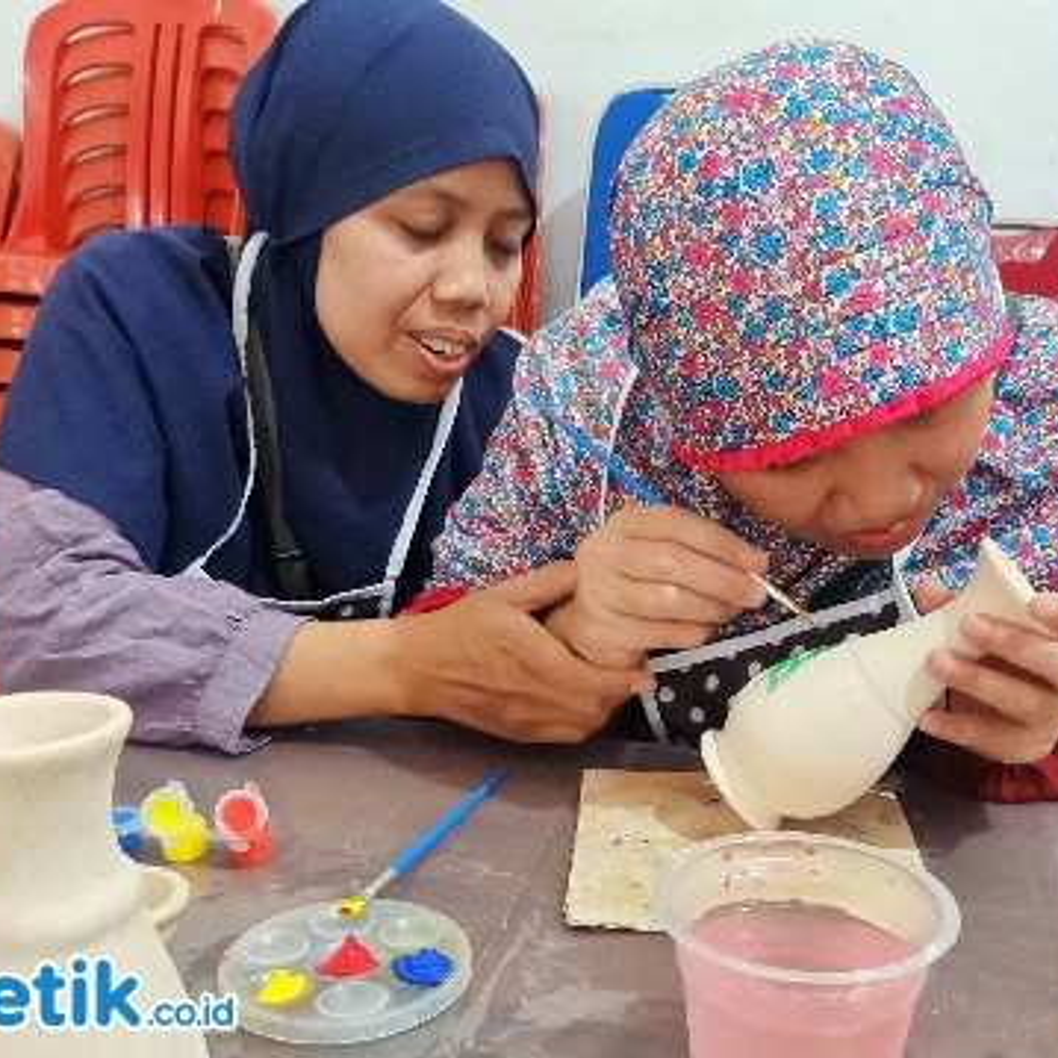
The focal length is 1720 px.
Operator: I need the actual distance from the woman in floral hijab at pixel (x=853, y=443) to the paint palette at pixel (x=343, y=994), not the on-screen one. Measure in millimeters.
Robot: 392 mm.
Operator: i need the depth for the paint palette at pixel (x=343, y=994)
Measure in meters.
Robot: 0.838 m.
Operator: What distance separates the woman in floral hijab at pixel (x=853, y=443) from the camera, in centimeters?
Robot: 93.7 cm.
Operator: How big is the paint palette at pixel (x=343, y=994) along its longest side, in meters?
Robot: 0.123 m.
